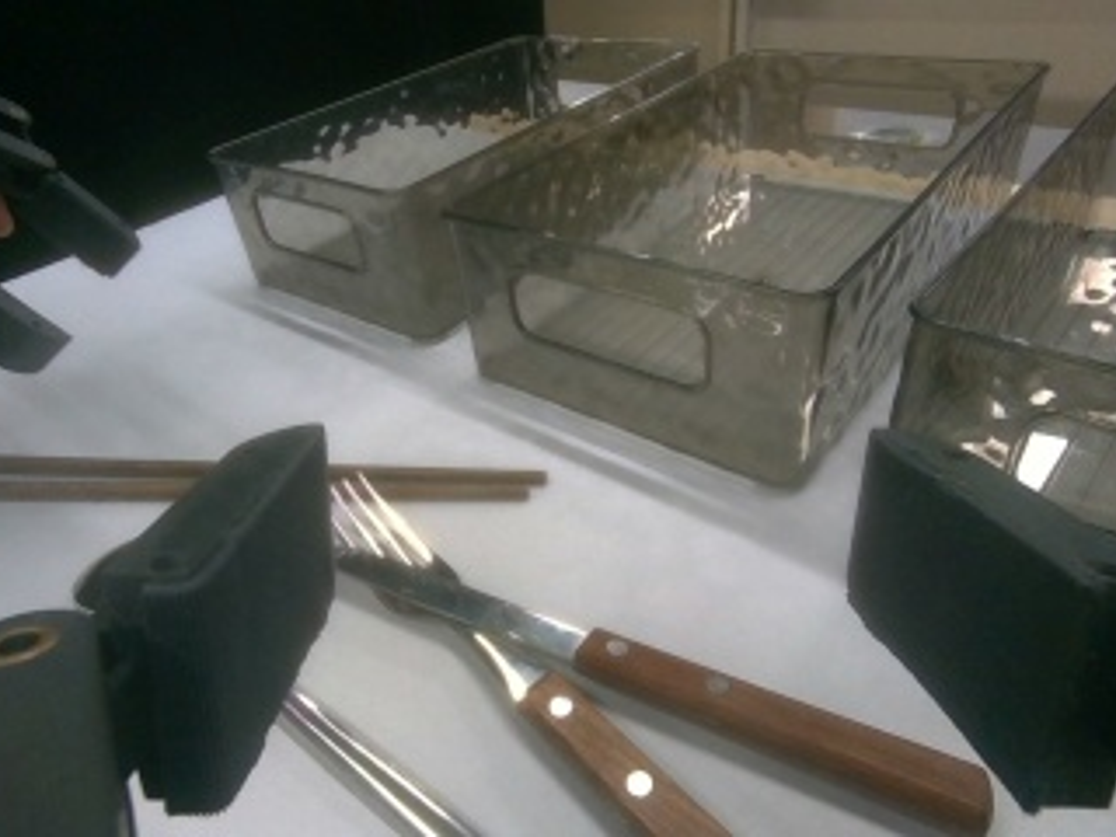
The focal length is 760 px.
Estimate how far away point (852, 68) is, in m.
0.411
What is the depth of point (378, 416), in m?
0.323
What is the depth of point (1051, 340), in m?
0.306
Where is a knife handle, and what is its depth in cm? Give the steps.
Pixel: (915, 775)
Endpoints: (777, 753), (799, 702)
Span in the image = sqrt((799 - 777)**2 + (753 - 702)**2) = 56 px
Real span ~ 1.3 cm
Depth = focal length * real span / span in the image = 760 * 1.3 / 56 = 17.6 cm
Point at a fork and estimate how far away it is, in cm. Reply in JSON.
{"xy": [650, 796], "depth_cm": 17.0}
